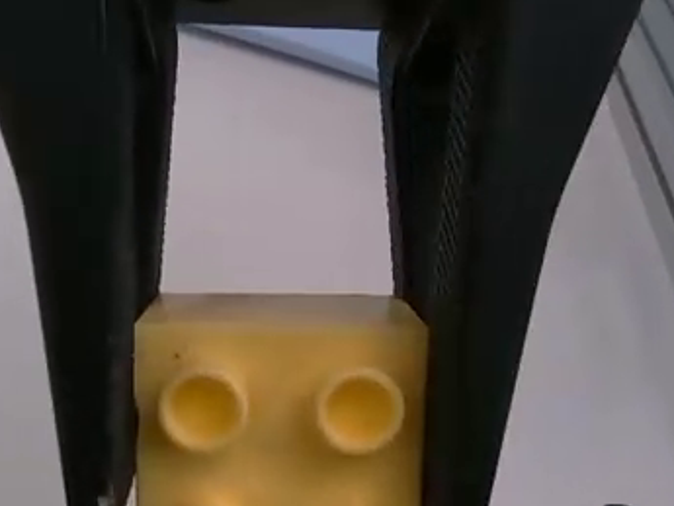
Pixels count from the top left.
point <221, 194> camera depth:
38 cm
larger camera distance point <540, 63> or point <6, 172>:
point <6, 172>
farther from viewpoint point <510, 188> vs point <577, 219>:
point <577, 219>
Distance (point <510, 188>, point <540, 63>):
1 cm
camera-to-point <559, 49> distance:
7 cm
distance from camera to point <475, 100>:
7 cm
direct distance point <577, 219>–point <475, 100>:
42 cm
